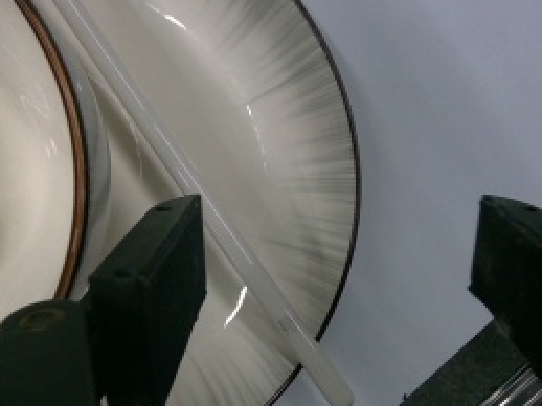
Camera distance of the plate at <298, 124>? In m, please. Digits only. 0.15
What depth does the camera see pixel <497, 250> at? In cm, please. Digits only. 9
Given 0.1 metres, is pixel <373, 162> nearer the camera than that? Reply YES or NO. NO
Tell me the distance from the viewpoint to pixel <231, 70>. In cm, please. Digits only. 15
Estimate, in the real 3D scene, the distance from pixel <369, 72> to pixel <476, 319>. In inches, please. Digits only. 4
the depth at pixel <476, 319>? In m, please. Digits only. 0.18
